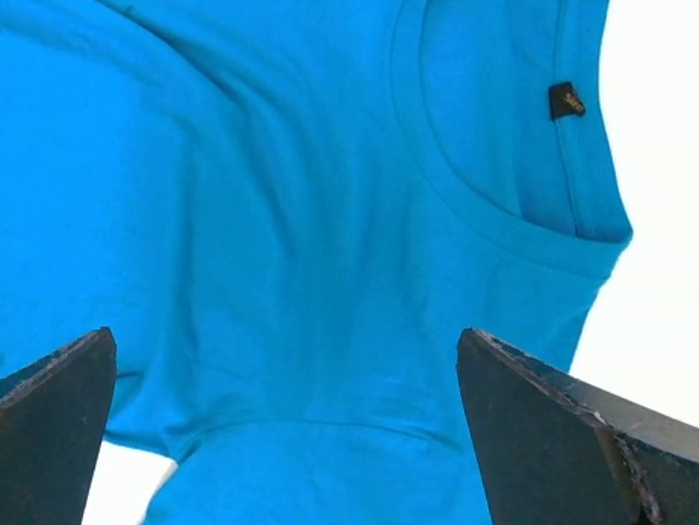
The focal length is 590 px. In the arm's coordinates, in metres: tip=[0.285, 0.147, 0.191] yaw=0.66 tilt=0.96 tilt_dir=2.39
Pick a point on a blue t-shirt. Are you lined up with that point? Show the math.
Blue t-shirt: pixel (179, 180)
Spot straight below the gripper: (362, 321)
Offset right in the image ≈ -0.101 m
Offset up in the image ≈ 0.080 m
Image right, in the arm's axes = (cos(yaw), sin(yaw)) = (cos(0.66), sin(0.66)) = (0.790, 0.613)
Image up, in the arm's axes = (-sin(yaw), cos(yaw)) = (-0.613, 0.790)
Move = offset right × image right + offset up × image up = -0.101 × (0.790, 0.613) + 0.080 × (-0.613, 0.790) = (-0.129, 0.001) m
New position = tip + move = (0.285, 0.147) + (-0.129, 0.001) = (0.156, 0.148) m
Length of the move = √((-0.129)² + 0.001²) = 0.129 m
Lined up (within 0.02 m)? 0.129 ≥ 0.02, so no
